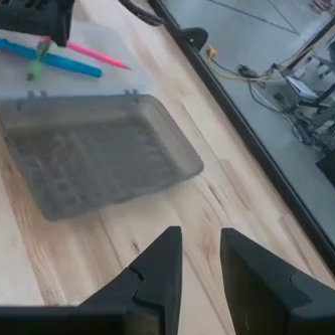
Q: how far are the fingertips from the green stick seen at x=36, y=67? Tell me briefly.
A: About 378 millimetres.
